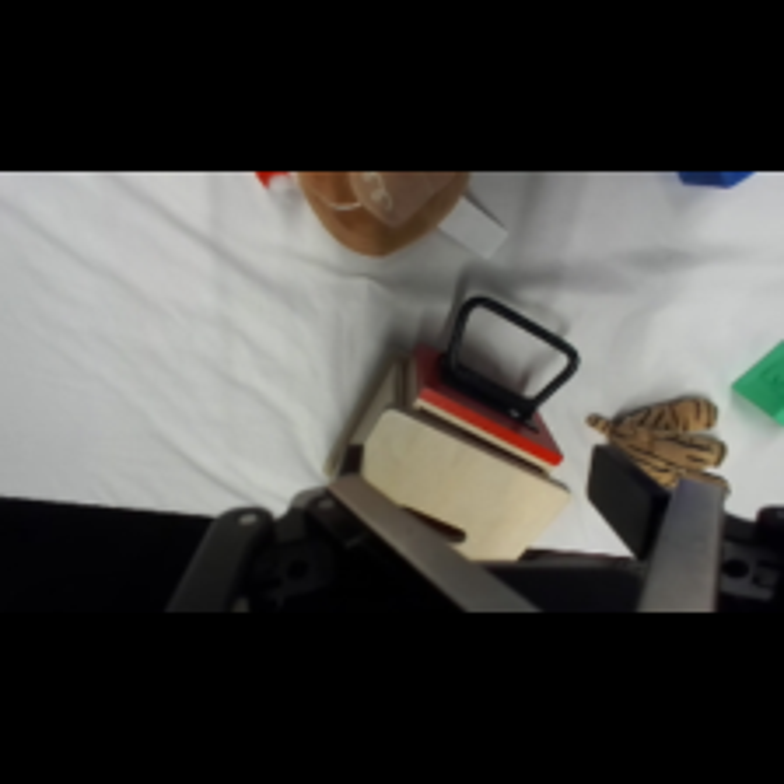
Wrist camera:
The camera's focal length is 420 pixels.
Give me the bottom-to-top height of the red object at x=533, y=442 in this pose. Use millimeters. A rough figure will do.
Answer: 96
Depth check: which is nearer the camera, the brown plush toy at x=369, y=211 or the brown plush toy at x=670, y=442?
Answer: brown plush toy at x=369, y=211
